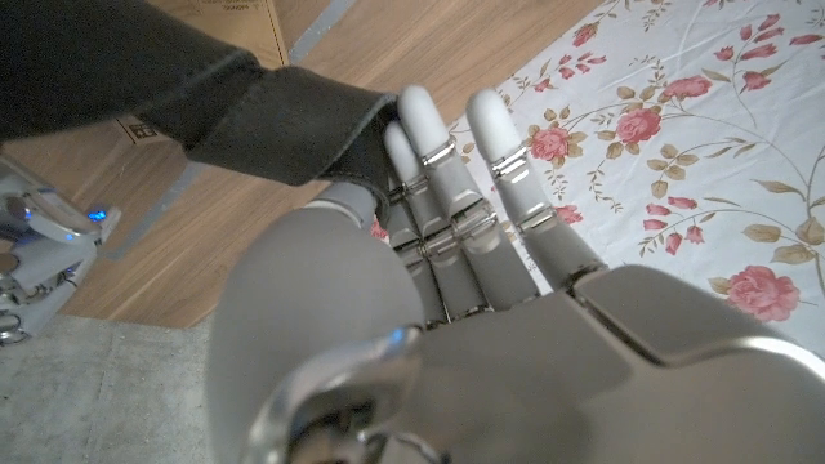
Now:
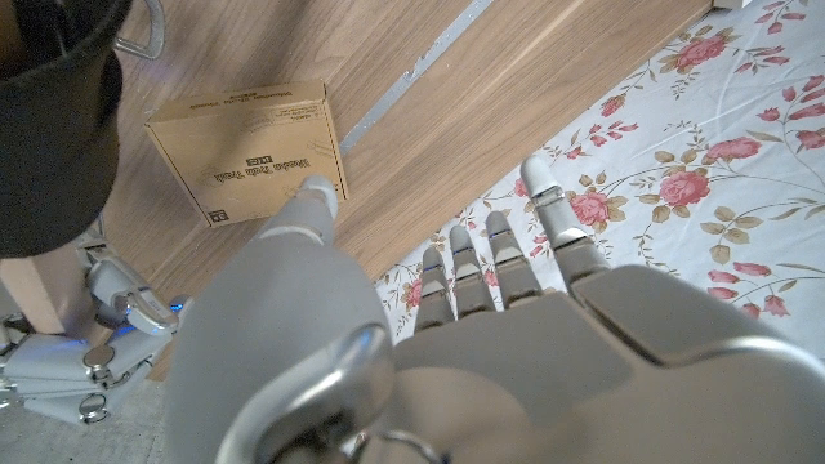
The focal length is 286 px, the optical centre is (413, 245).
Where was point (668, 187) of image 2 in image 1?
[624, 124]
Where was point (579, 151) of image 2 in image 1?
[547, 83]
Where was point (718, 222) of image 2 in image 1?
[662, 159]
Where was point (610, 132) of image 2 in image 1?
[579, 64]
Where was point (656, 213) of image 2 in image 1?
[611, 149]
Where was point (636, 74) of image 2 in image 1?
[611, 0]
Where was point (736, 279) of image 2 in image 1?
[668, 211]
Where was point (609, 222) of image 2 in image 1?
[567, 158]
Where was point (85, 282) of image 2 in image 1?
out of view
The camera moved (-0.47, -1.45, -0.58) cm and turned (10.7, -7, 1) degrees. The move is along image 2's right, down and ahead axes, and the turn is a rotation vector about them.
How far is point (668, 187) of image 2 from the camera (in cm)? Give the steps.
In image 1: (624, 124)
Lens distortion: small, but non-square pixels can throw off triangulation
Depth ≈ 37.2 cm
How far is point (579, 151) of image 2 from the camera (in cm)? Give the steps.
In image 1: (547, 83)
Lens distortion: small, but non-square pixels can throw off triangulation
Depth ≈ 48.6 cm
